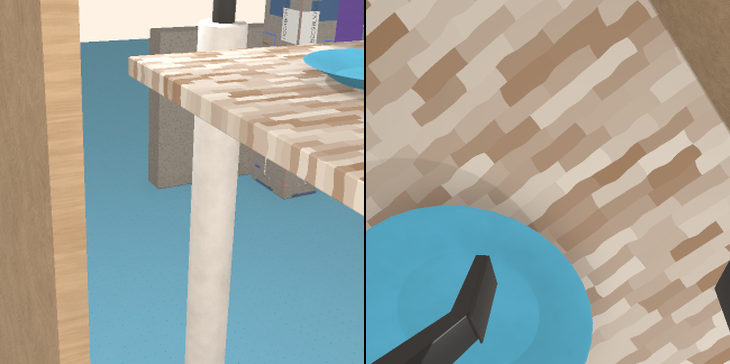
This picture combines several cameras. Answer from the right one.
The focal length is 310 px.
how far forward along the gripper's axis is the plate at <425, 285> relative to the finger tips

Roughly 8cm.

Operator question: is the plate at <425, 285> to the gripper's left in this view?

Yes.

